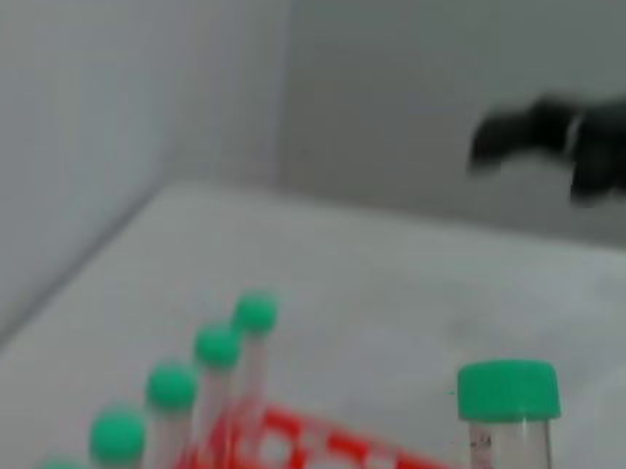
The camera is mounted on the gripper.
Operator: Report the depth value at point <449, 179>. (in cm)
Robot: Point <449, 179> sits about 106.7 cm away.
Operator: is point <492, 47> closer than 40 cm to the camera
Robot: no
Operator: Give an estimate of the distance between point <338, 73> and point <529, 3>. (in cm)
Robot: Roughly 22.6 cm in a straight line.
